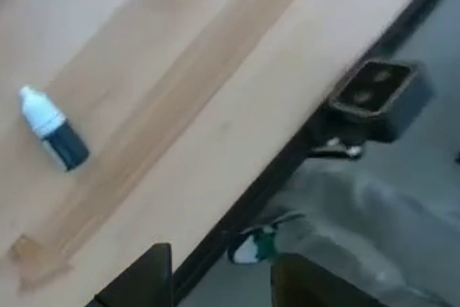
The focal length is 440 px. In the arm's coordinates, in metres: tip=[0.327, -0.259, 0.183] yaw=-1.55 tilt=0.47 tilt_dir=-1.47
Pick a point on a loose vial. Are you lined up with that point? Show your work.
Loose vial: pixel (54, 131)
Going straight down, the gripper lands at: (82, 149)
Error right in the image ≈ -0.014 m
Error up in the image ≈ 0.010 m
Image right, in the arm's axes = (cos(yaw), sin(yaw)) = (cos(-1.55), sin(-1.55)) = (0.021, -1.000)
Image up, in the arm's axes = (-sin(yaw), cos(yaw)) = (1.000, 0.021)
Move = error right · image right + error up · image up = -0.014 · (0.021, -1.000) + 0.010 · (1.000, 0.021) = (0.010, 0.014) m
New position = tip + move = (0.327, -0.259) + (0.010, 0.014) = (0.337, -0.245) m
Length of the move = √(0.010² + 0.014²) = 0.017 m
Lined up (within 0.02 m)? 0.017 < 0.02, so yes
